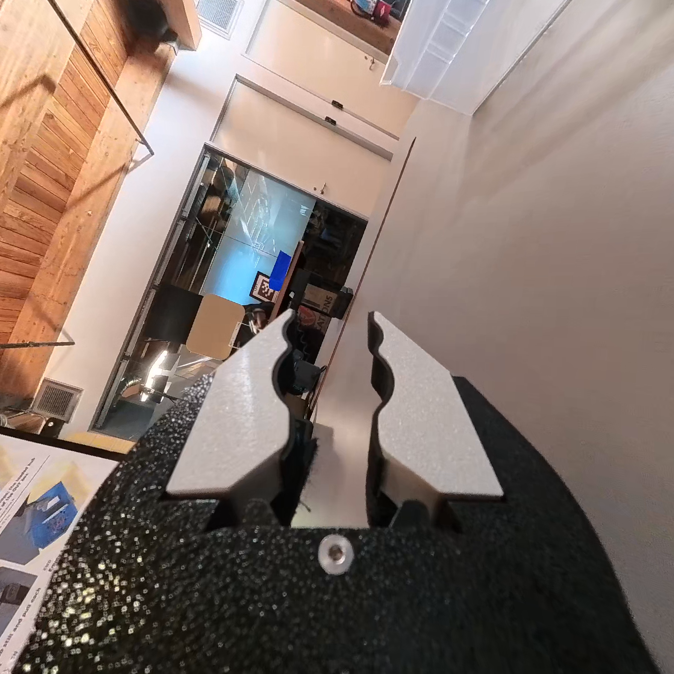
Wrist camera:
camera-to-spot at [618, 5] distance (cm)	18
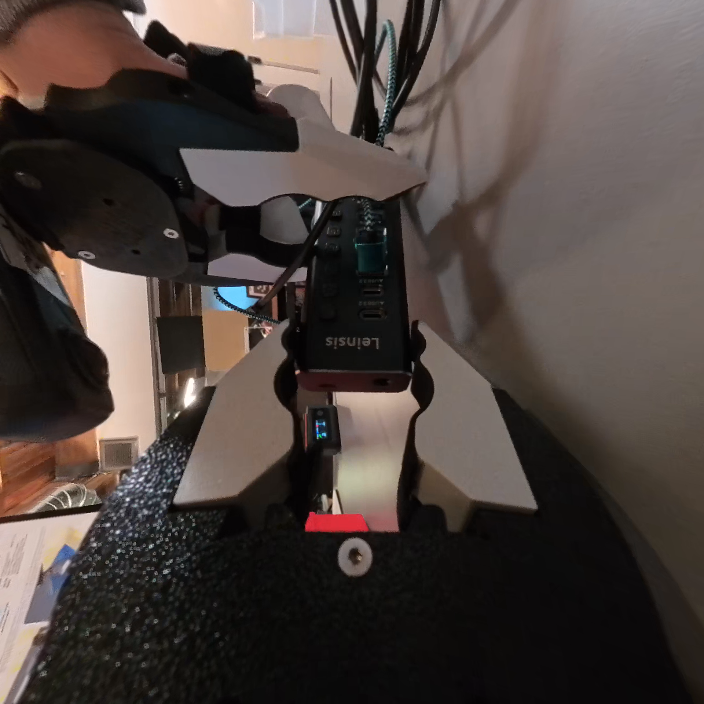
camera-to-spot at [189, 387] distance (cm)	174
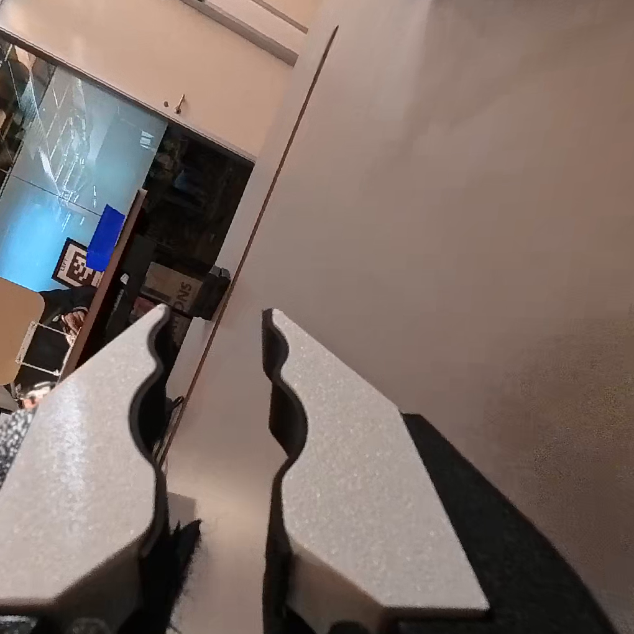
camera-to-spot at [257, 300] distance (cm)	44
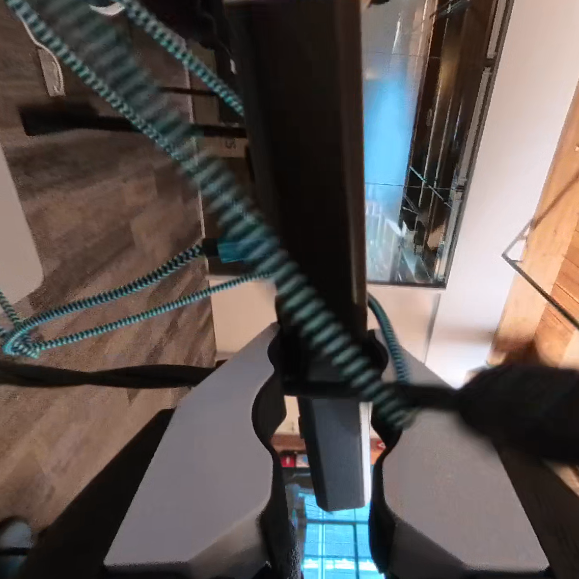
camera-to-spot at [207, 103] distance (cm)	387
